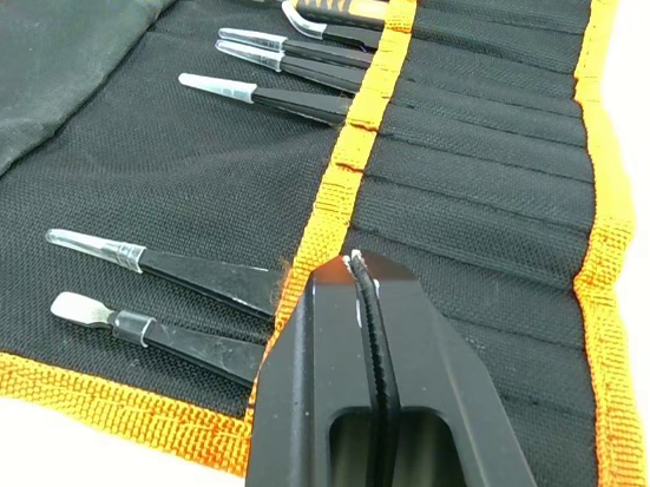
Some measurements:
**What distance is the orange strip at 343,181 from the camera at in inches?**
About 4.9 in.

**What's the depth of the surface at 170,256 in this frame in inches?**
That's 4.5 in.

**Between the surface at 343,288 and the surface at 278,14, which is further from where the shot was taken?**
That would be the surface at 278,14.

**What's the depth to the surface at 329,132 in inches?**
About 5.4 in from the camera.

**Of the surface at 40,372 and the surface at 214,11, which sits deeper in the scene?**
The surface at 214,11 is further.

